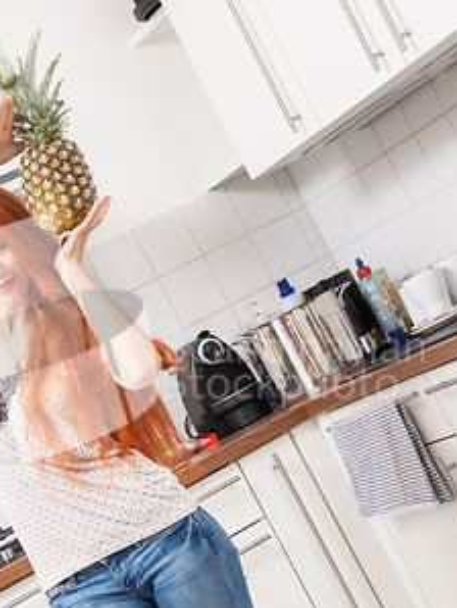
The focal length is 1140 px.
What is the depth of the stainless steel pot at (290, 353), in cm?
331.6
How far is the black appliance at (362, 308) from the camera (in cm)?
336.3
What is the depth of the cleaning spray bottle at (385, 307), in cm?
337.1
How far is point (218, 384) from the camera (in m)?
3.197
